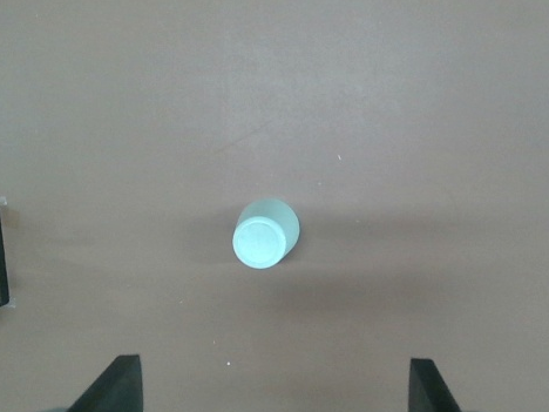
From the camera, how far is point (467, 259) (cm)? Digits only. 54.2
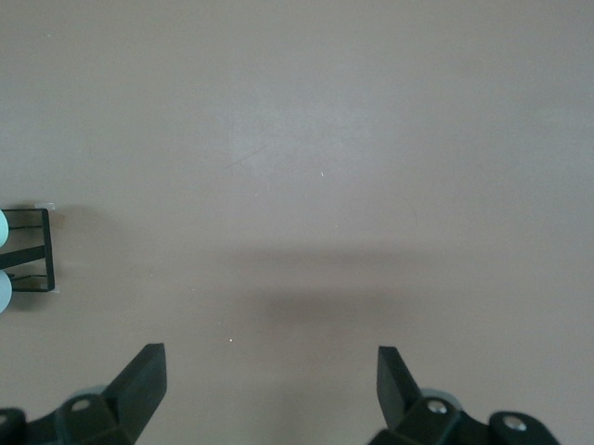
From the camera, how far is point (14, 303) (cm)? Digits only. 57.6
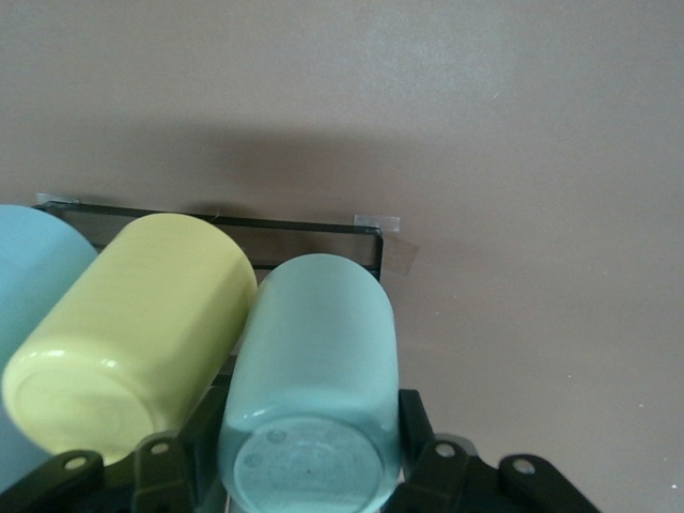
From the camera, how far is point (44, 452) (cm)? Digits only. 18.0
